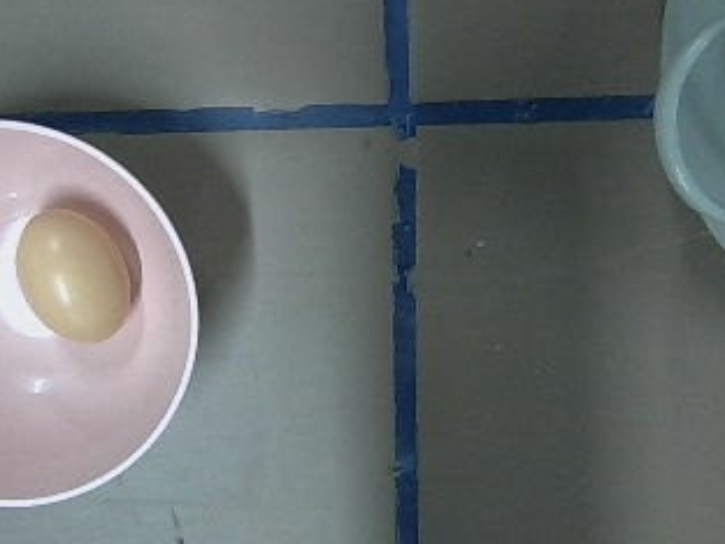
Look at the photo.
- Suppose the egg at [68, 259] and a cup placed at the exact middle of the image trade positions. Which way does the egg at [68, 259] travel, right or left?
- Right
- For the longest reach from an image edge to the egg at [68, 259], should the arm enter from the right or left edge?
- Right
